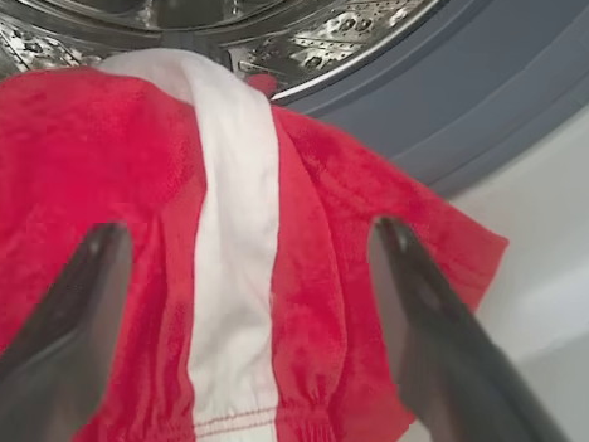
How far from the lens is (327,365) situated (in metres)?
0.19

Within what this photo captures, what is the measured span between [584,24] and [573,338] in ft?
0.41

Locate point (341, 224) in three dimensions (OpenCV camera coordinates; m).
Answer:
(0.015, 0.001, 0.190)

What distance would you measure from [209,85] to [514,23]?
94 millimetres

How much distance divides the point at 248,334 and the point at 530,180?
10.8 centimetres

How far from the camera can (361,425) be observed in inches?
8.16

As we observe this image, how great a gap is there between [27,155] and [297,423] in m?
0.11

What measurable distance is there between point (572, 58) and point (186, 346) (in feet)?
0.45

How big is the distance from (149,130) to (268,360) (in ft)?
0.25

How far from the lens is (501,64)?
18.6cm

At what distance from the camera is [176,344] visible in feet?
0.56

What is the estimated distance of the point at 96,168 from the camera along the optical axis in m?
0.17

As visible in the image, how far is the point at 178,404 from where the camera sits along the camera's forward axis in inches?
6.96

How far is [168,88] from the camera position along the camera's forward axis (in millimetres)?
189

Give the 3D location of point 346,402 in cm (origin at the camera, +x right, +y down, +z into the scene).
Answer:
(1.7, 5.8, 20.1)

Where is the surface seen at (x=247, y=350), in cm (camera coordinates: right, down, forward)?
(-1.4, 3.8, 18.2)

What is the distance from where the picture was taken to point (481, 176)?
0.21 meters

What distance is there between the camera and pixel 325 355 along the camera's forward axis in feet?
0.63
